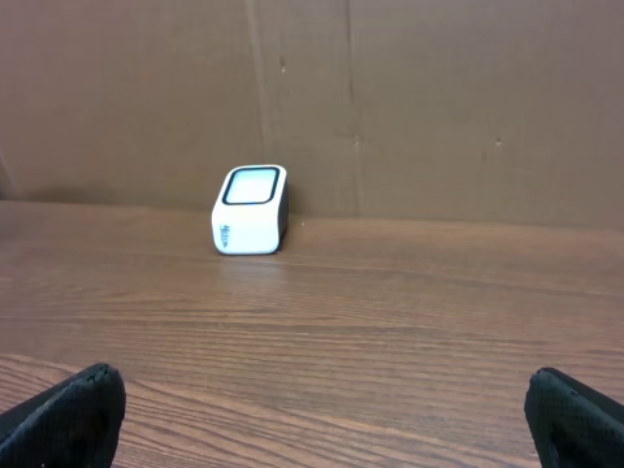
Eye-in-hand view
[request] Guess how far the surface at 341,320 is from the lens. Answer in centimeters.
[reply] Looks like 43 cm.
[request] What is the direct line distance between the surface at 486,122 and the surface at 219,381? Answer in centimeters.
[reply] Estimated: 45 cm.
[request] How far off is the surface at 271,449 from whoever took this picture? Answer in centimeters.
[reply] It's about 30 cm away.
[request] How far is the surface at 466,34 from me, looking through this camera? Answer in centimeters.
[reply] Somewhere near 51 cm.
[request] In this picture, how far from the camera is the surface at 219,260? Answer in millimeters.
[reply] Approximately 571 mm.
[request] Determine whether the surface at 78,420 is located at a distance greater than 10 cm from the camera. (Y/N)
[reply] N
